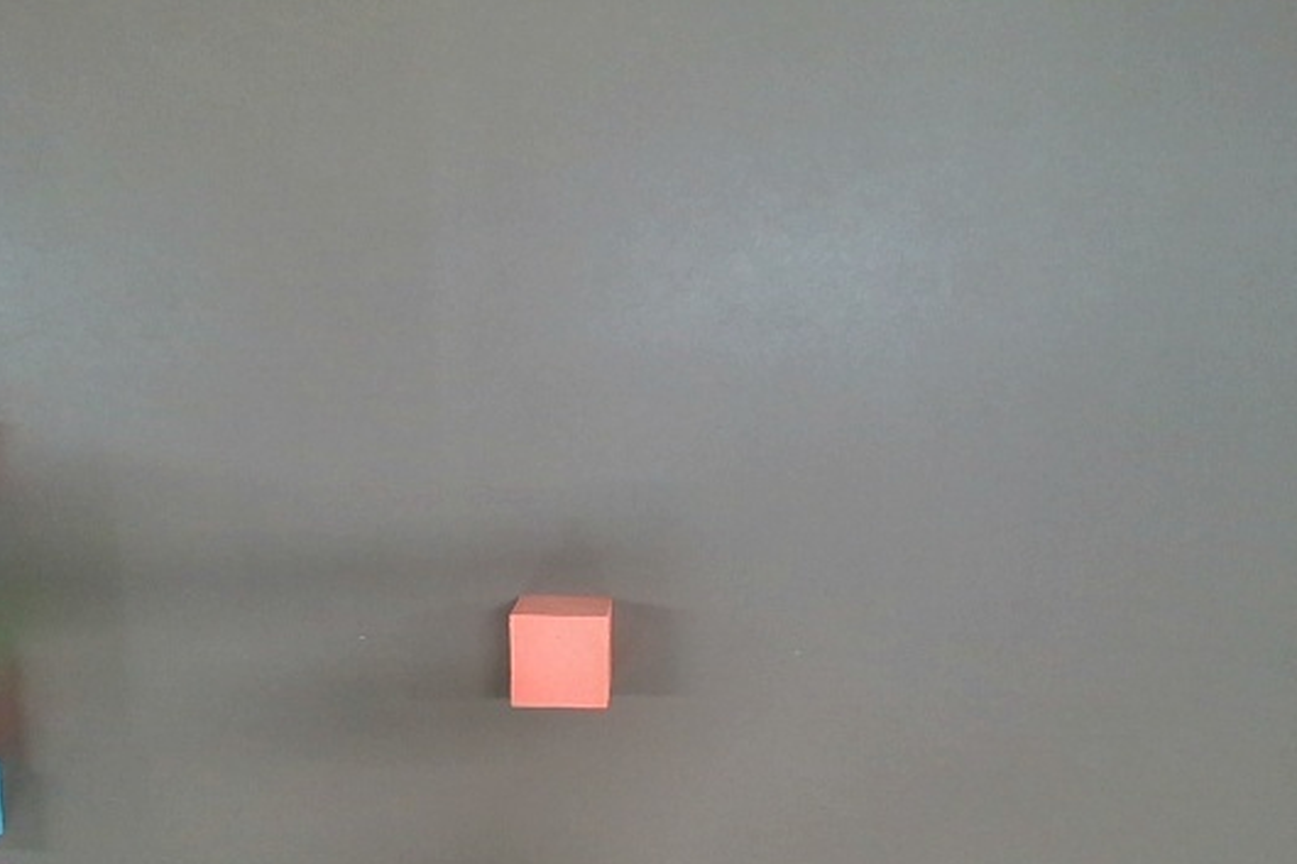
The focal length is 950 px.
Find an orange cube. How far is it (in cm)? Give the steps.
Position in the image: (559, 635)
Edge pixels: (512, 652), (610, 652)
Size in pixels = 610 − 512 = 98 px
True size ≈ 6.1 cm
Depth = focal length × true size ÷ size in pixels = 950 × 6.1 ÷ 98 = 59.1 cm
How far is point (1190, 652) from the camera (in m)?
0.638
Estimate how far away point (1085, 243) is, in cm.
59.3
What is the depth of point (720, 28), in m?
0.576
